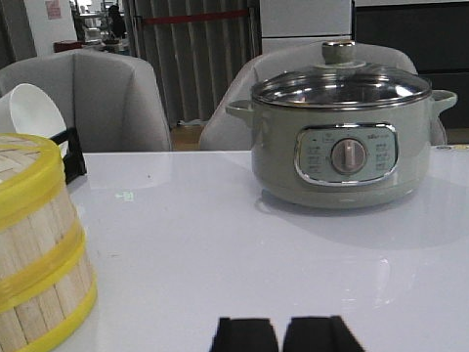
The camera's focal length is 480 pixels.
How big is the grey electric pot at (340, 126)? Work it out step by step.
Physical size ≈ 25.5 cm
Edge pixels: (252, 87), (424, 174)
Size in pixels = √((424 − 252)² + (174 − 87)²) = 193 px
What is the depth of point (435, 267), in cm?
48.6
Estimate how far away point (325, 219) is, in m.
0.601
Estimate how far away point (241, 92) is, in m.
0.981
